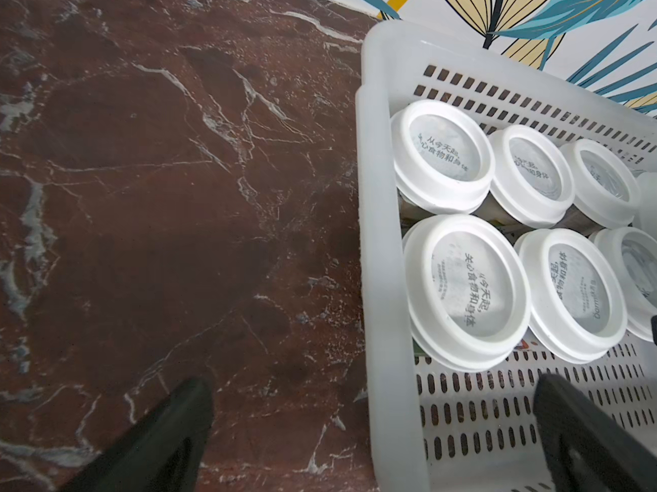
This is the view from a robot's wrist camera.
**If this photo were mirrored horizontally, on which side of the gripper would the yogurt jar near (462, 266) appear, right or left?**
left

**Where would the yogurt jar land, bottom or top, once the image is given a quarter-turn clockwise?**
bottom

